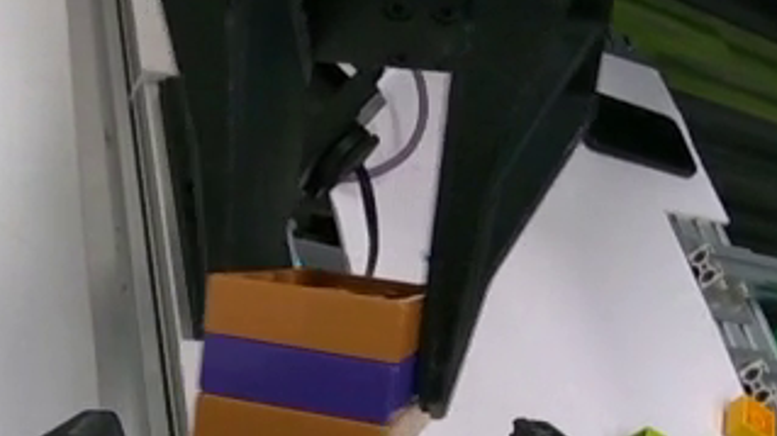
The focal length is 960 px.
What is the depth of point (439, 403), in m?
0.167
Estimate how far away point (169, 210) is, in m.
0.575
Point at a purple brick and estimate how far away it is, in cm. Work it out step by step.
Position in the image: (252, 371)
Edge pixels: (203, 369), (412, 391)
Span in pixels = sqrt((412 - 203)^2 + (391 - 369)^2) = 210 px
Physical span: about 3.4 cm
Distance = focal length * physical span / span in pixels = 960 * 3.4 / 210 = 15.5 cm
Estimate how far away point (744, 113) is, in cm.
348.6
